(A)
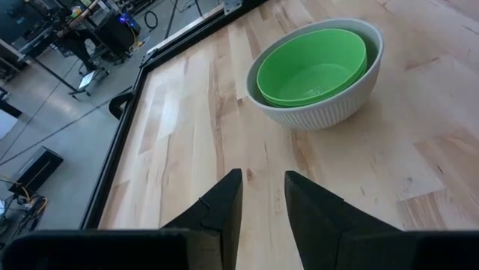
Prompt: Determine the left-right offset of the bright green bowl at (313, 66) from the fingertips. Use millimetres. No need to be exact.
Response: right by 85 mm

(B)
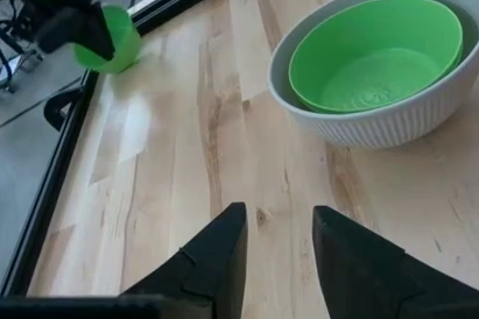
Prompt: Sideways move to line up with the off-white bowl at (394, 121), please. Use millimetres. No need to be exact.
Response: right by 79 mm

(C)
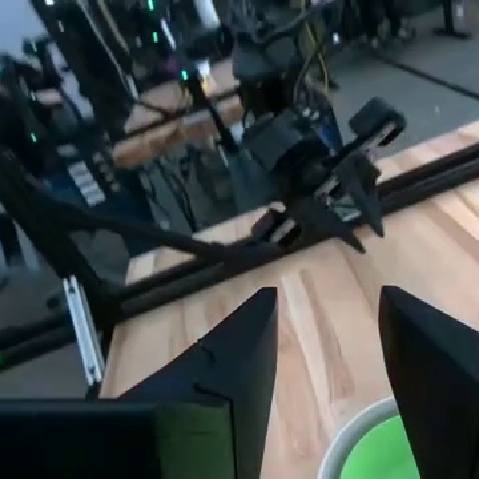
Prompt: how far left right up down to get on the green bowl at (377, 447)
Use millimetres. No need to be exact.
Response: right by 54 mm, then down by 224 mm

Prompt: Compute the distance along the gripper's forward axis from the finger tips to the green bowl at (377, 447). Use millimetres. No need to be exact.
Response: 171 mm

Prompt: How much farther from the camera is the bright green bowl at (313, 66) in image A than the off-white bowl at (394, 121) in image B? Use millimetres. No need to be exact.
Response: 95 mm

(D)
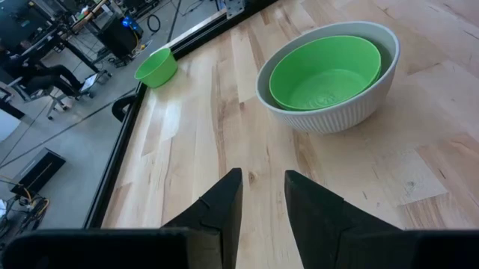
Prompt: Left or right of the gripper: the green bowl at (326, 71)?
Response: right

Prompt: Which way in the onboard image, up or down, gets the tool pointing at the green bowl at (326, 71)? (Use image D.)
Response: up

